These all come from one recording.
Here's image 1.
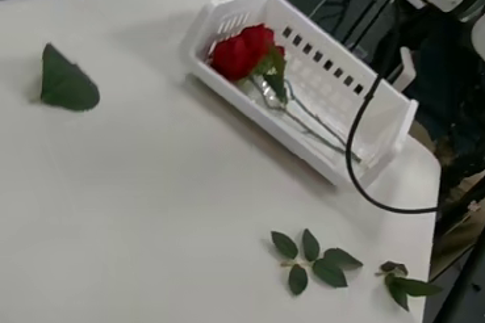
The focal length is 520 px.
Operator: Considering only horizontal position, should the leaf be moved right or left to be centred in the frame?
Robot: Right
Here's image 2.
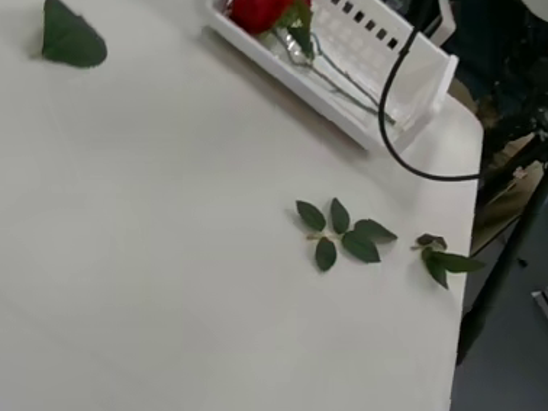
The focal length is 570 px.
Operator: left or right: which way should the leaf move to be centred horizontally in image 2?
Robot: Right
